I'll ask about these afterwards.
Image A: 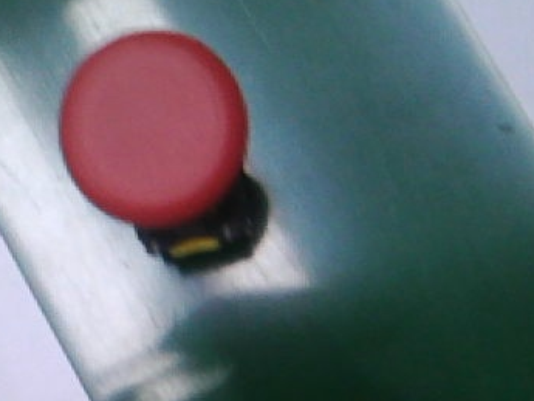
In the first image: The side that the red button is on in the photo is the left.
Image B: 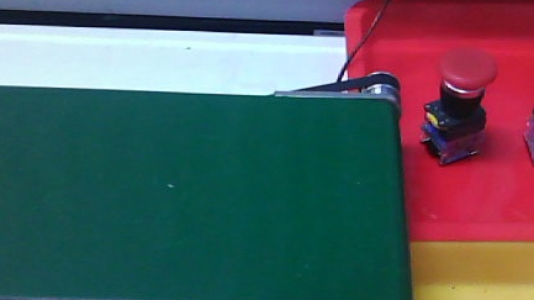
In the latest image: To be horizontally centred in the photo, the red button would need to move left.
